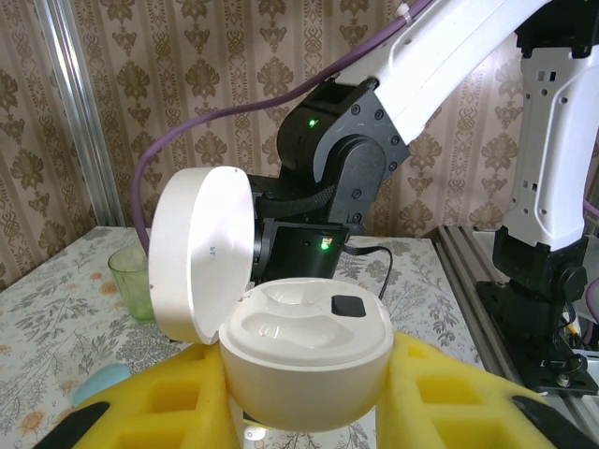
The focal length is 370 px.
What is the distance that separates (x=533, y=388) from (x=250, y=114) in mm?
613

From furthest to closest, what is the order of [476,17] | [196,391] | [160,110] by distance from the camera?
[160,110], [476,17], [196,391]

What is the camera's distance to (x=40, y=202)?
66.3 cm

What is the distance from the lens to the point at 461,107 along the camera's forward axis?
658 millimetres

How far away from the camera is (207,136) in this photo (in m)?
0.735

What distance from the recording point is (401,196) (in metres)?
0.740

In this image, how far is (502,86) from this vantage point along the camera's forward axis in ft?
2.090

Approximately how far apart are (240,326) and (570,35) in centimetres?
36.5

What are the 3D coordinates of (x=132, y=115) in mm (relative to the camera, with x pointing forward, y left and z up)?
(736, 346, 223)

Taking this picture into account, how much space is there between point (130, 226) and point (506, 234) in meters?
0.767

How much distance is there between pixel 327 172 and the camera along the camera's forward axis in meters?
0.227

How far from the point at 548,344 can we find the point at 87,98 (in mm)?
875

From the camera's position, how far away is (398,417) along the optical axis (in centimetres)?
6.1

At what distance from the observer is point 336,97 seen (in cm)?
24.3

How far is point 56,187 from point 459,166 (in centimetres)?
78.0

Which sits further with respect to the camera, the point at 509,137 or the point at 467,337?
the point at 509,137

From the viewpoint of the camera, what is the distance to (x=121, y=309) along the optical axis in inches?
20.86

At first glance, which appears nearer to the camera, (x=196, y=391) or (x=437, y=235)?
(x=196, y=391)

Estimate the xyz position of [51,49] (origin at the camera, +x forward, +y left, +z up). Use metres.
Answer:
(0.665, 0.464, 0.325)

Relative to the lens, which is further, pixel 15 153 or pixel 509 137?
pixel 509 137

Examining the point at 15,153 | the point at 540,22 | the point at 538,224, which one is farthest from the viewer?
the point at 15,153

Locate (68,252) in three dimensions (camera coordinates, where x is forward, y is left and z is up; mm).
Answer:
(690, 447, -52)

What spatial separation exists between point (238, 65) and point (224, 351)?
2.252 feet
